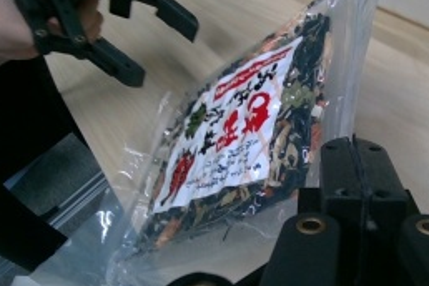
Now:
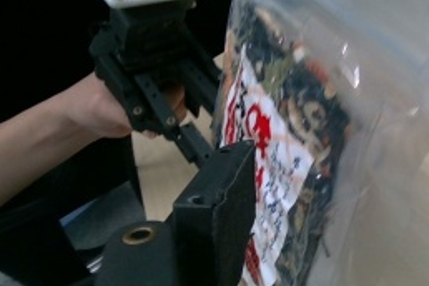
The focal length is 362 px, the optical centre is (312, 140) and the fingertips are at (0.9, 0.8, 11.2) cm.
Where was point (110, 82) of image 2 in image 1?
[18, 0]
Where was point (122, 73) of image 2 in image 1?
out of view
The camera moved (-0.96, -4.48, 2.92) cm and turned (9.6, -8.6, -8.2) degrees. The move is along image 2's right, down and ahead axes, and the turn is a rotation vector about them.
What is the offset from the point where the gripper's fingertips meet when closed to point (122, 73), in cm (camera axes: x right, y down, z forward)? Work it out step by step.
In image 1: out of view, so can't triangulate
Depth ≈ 25.7 cm
Right of the camera = (x − centre x) × depth ÷ focal length = (122 − 312) × 25.7 ÷ 362 = -13.5 cm
Down from the camera = (y − centre y) × depth ÷ focal length = (73 − 140) × 25.7 ÷ 362 = -4.8 cm
Offset = (right, down, depth) − fingertips = (-13.5, -4.8, 25.7) − (0.9, 0.8, 11.2) = (-14.4, -5.6, 14.5) cm
Between the fingers? no
